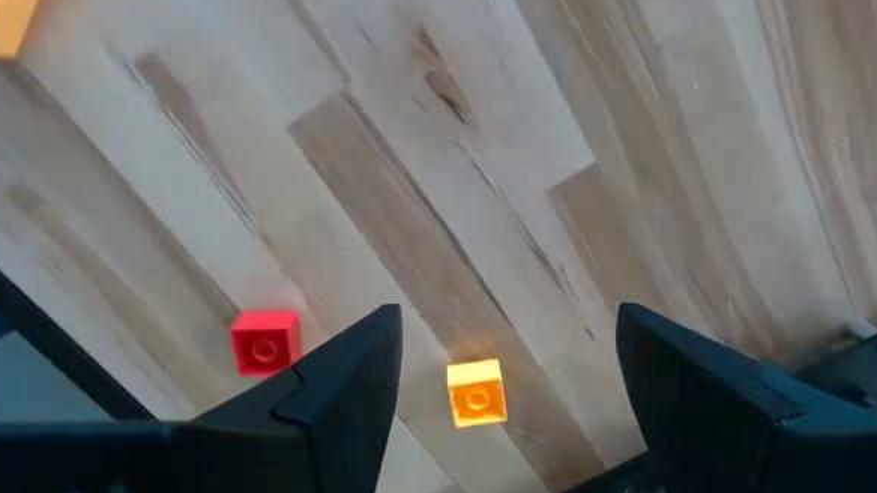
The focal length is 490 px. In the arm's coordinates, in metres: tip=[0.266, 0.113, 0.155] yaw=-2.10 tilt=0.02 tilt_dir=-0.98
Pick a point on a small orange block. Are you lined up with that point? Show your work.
Small orange block: at (478, 393)
Where the gripper would land: (487, 171)
Gap right in the picture ≈ -0.004 m
Gap up in the picture ≈ -0.128 m
Picture right, in the arm's axes = (cos(yaw), sin(yaw)) = (cos(-2.10), sin(-2.10)) = (-0.505, -0.863)
Picture up, in the arm's axes = (-sin(yaw), cos(yaw)) = (0.863, -0.505)
Move = gap right × picture right + gap up × picture up = -0.004 × (-0.505, -0.863) + (-0.128) × (0.863, -0.505) = (-0.108, 0.068) m
New position = tip + move = (0.266, 0.113) + (-0.108, 0.068) = (0.158, 0.181) m
Distance to move = √((-0.108)² + 0.068²) = 0.128 m
Lined up (within 0.02 m)? 0.128 ≥ 0.02, so no
